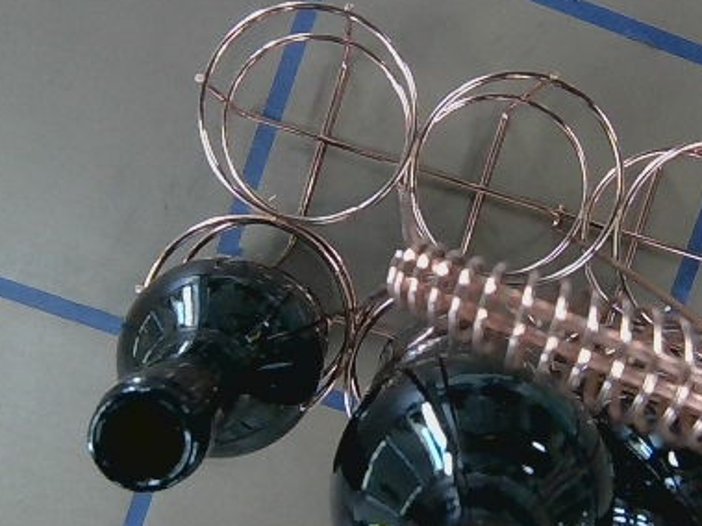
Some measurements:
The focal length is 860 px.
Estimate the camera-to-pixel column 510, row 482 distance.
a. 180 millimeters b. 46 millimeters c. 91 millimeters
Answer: a
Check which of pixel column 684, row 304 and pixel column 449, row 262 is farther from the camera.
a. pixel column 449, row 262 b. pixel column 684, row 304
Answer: b
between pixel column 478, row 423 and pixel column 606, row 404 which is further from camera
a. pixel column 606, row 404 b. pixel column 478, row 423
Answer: b
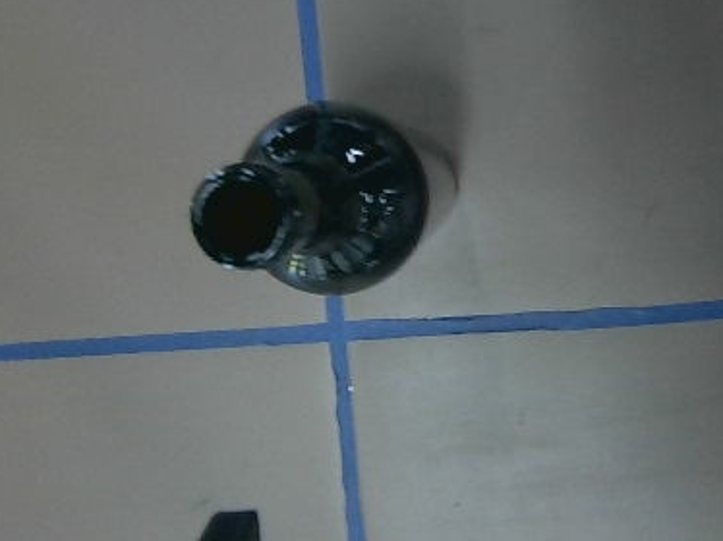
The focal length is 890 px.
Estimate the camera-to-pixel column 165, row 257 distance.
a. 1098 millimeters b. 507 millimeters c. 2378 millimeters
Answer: b
